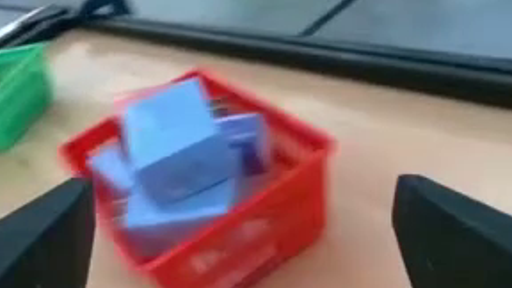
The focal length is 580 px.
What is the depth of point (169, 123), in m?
0.287
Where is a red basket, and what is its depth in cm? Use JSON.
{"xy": [212, 265], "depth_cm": 26.9}
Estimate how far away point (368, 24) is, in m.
2.353
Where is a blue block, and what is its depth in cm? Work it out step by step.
Pixel: (182, 157)
Edge pixels: (130, 164), (215, 123)
Apparent span = √((215 - 130)² + (164 - 123)²) = 94 px
Actual span ≈ 4.4 cm
Depth = focal length · actual span / apparent span = 580 · 4.4 / 94 = 27.1 cm
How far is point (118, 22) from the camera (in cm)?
69.4
